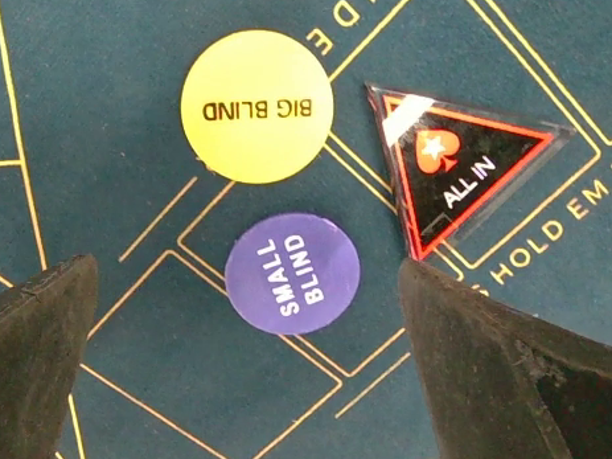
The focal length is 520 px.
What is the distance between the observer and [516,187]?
186 millimetres

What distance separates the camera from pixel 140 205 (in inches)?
6.73

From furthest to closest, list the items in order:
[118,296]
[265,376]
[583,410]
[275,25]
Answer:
[265,376] → [118,296] → [275,25] → [583,410]

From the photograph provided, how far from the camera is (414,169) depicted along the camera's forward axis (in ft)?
0.569

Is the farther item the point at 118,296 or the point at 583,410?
the point at 118,296

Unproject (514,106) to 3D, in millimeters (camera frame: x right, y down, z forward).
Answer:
(69, -41, 178)

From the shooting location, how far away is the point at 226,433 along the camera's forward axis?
0.698 ft

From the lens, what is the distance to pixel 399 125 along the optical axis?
16.7 centimetres

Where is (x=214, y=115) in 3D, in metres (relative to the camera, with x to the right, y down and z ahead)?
(-0.029, -0.036, 0.160)

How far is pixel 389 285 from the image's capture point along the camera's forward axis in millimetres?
197

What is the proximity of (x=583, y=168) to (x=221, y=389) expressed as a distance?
0.513 ft

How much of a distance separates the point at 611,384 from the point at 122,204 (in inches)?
5.70

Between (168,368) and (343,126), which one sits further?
(168,368)

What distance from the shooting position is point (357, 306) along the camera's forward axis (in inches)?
7.82

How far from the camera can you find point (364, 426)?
22.2 centimetres

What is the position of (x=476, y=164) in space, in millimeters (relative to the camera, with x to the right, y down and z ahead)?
(56, -22, 176)

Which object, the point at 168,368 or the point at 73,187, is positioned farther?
the point at 168,368

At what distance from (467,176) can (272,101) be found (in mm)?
69

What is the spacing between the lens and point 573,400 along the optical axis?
0.241ft

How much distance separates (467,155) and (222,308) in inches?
3.96

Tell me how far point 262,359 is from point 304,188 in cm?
7.0

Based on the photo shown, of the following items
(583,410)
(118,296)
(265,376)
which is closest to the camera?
(583,410)

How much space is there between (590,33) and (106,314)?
0.189 m
